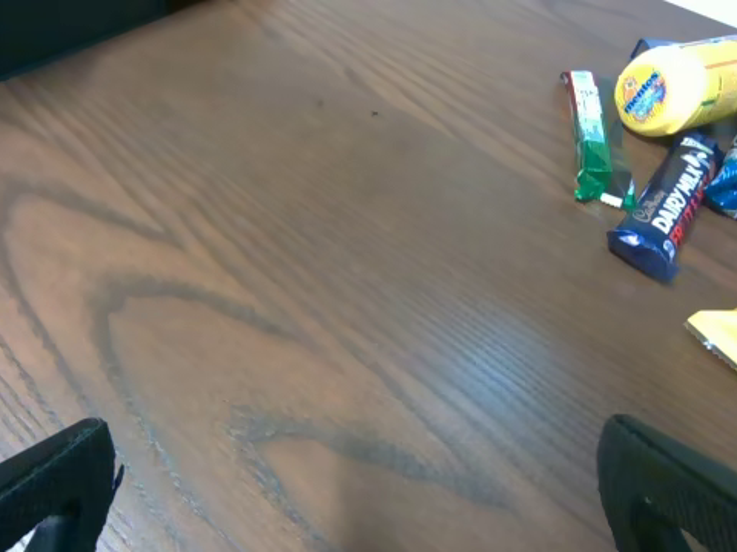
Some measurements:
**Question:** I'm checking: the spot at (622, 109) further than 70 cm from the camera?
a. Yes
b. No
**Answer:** b. No

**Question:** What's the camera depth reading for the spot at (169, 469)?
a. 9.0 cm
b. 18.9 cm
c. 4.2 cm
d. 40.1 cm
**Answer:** b. 18.9 cm

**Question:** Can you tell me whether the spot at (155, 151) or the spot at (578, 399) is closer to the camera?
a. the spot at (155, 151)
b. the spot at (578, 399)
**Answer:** b. the spot at (578, 399)

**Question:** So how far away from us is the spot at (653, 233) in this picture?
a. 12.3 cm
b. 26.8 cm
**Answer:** b. 26.8 cm

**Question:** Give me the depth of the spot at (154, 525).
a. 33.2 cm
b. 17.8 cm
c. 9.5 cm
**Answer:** b. 17.8 cm

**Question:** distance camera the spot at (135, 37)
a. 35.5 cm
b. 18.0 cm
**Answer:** a. 35.5 cm

